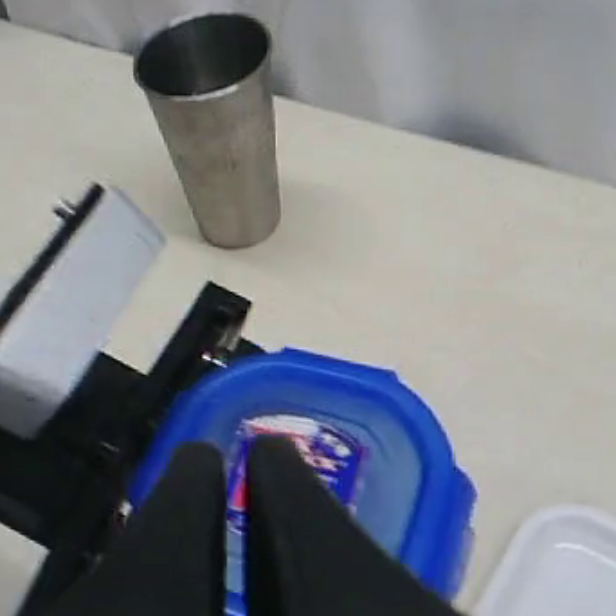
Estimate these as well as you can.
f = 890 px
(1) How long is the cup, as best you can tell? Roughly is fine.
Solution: Approx. 16cm
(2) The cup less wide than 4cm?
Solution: No
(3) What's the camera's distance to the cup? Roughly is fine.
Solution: Approx. 62cm
